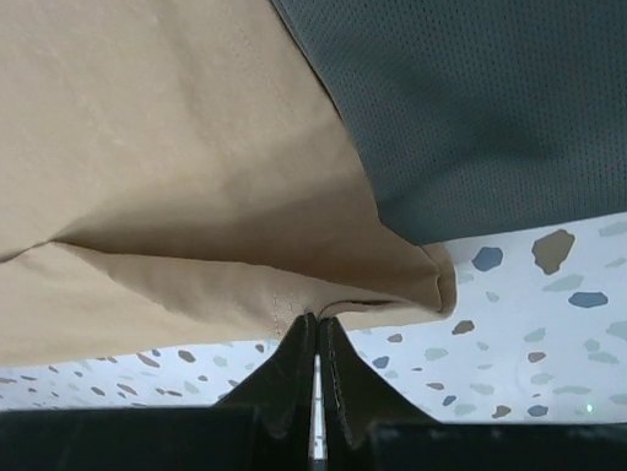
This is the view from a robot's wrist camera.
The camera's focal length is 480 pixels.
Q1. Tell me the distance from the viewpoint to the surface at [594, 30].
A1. 0.107 m

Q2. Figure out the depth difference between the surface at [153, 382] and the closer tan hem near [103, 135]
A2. 0.178 m

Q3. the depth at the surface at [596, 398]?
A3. 0.266 m

